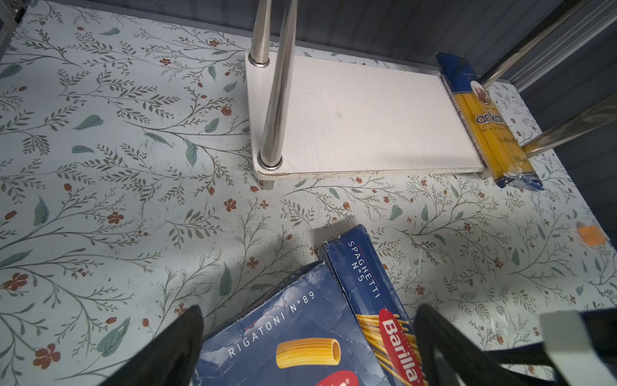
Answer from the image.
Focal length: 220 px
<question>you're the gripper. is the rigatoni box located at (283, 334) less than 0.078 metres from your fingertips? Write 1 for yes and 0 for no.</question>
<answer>0</answer>
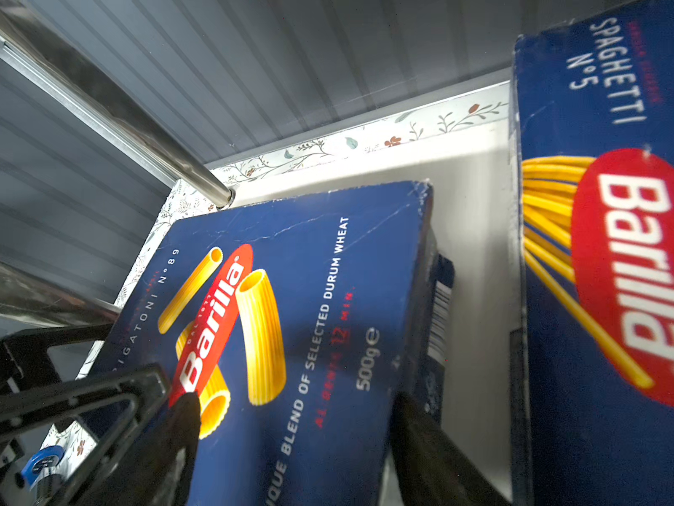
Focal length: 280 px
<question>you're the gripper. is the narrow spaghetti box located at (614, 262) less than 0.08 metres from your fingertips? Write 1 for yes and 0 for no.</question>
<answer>0</answer>
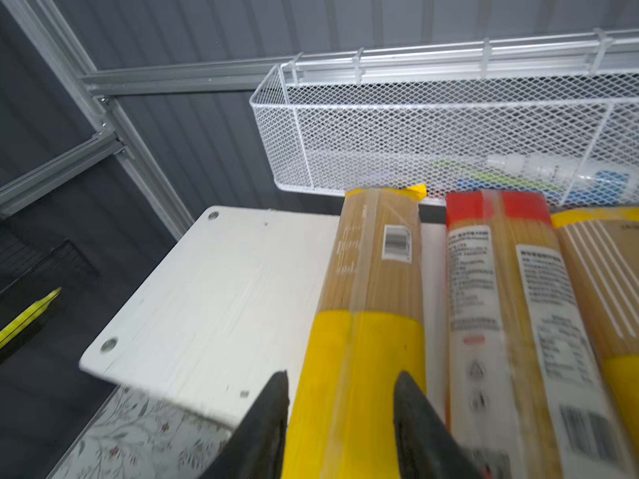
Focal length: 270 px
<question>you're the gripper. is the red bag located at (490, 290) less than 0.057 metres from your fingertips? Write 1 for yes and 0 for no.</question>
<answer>0</answer>
